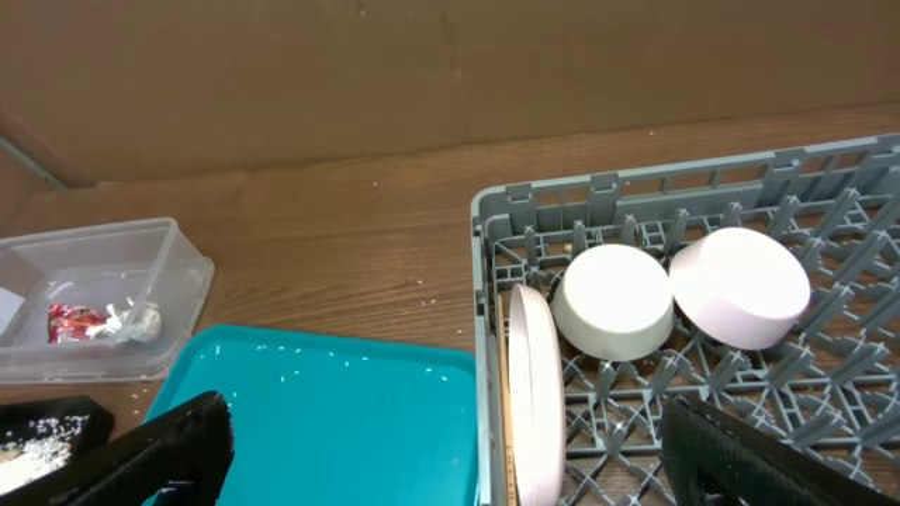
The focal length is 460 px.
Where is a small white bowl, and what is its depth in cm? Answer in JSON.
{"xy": [736, 273], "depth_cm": 40.8}
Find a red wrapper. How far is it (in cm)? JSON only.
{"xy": [73, 318], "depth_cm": 63.8}
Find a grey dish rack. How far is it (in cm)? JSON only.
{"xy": [810, 391], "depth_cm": 42.3}
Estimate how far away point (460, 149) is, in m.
0.732
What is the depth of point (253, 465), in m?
0.497
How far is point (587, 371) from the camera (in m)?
0.477
